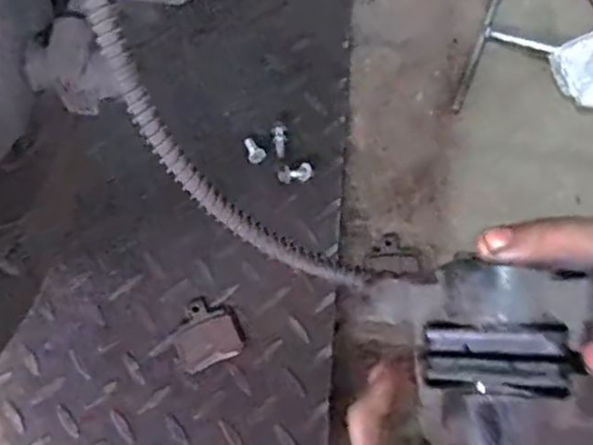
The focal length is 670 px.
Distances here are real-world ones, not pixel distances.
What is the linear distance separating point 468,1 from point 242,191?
1.061ft

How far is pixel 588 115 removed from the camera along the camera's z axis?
0.646m

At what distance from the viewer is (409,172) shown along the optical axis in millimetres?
624

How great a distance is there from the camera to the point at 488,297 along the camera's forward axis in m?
0.223

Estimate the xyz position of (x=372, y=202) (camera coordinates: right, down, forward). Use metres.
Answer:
(0.070, -0.019, 0.610)

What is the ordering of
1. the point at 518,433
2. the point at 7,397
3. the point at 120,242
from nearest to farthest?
the point at 518,433, the point at 7,397, the point at 120,242

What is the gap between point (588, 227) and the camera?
20.9 cm

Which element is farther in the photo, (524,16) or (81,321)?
(524,16)

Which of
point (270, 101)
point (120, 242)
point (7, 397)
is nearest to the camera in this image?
point (7, 397)

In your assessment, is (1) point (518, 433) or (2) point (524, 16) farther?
(2) point (524, 16)

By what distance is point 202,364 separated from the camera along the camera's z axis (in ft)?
1.735

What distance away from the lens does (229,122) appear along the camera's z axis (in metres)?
0.622

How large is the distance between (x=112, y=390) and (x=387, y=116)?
353 mm

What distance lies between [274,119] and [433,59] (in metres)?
0.178

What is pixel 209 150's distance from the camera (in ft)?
1.982

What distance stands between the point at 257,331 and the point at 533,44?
39.6cm

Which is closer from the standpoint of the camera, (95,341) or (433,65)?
(95,341)

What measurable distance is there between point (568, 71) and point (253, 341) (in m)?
0.398

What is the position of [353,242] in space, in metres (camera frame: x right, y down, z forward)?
(0.051, 0.018, 0.592)

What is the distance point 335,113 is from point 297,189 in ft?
0.292

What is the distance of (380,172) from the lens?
2.041 ft

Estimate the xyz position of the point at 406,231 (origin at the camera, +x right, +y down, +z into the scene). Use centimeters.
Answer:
(9.9, 0.8, 59.9)

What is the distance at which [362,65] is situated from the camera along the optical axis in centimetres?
66.6
